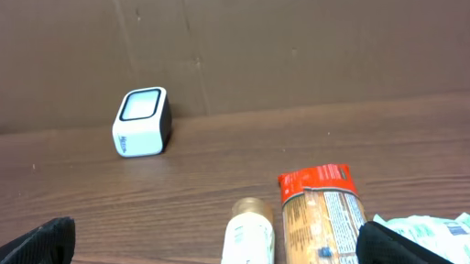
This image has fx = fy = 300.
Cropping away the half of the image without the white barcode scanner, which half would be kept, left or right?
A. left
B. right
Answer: A
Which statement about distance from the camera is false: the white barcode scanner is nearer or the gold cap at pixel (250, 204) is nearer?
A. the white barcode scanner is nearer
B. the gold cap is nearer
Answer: A
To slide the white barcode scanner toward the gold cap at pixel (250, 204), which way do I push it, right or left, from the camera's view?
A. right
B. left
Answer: A
